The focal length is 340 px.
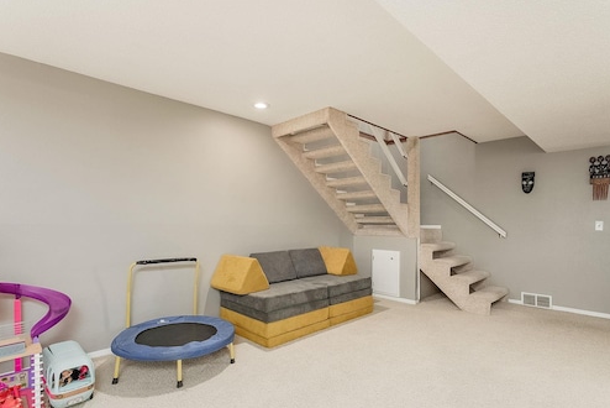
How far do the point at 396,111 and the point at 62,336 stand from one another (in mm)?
3861

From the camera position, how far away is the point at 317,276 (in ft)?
14.6

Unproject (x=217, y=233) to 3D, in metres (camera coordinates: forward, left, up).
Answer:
(3.87, 0.98, -0.34)

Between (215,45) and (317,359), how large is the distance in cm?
258

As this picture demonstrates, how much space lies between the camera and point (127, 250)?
3.16 meters

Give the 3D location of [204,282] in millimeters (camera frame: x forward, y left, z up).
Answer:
(3724, 1102, -868)

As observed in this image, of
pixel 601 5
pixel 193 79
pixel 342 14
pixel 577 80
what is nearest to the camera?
pixel 601 5

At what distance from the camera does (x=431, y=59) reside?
263 centimetres

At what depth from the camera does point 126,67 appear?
2804 mm

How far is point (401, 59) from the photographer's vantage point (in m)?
2.63

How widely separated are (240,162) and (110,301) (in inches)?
78.3

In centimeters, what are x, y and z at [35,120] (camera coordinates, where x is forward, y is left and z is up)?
(273, 211, 65)

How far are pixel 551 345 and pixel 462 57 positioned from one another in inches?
111

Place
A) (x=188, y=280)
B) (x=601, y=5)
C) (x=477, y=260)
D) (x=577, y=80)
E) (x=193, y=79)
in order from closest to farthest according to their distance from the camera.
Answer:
(x=601, y=5)
(x=577, y=80)
(x=193, y=79)
(x=188, y=280)
(x=477, y=260)

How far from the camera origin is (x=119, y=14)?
2.10 meters

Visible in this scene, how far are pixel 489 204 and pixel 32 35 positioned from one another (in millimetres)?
5475

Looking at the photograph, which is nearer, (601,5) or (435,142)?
(601,5)

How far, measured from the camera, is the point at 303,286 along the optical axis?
12.3 ft

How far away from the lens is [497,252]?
501 cm

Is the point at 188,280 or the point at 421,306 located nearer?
the point at 188,280

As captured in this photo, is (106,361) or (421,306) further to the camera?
(421,306)

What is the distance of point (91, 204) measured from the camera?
9.77 ft

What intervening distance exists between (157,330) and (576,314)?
4.91 meters
